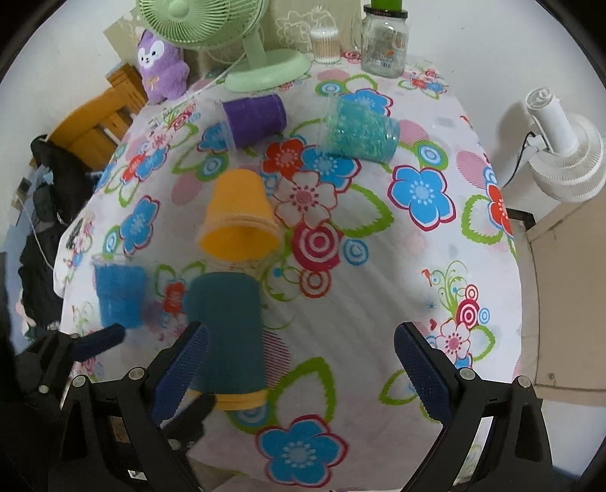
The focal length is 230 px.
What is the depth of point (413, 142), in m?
0.250
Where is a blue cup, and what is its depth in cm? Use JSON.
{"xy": [119, 295], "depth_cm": 19.3}
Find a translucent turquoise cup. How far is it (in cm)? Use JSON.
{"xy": [360, 128], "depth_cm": 20.0}
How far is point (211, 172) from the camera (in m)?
0.281
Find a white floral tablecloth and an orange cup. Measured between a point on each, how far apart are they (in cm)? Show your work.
White floral tablecloth: pixel (378, 303), depth: about 20.1 cm
Orange cup: pixel (239, 219), depth: about 16.8 cm
Gap across the image: about 13.5 cm
Depth gap = 20.1 - 16.8 = 3.3 cm
Straight-line distance = sqrt(gap across the image^2 + depth gap^2) = sqrt(13.5^2 + 3.3^2) = 13.9 cm
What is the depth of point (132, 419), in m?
0.042
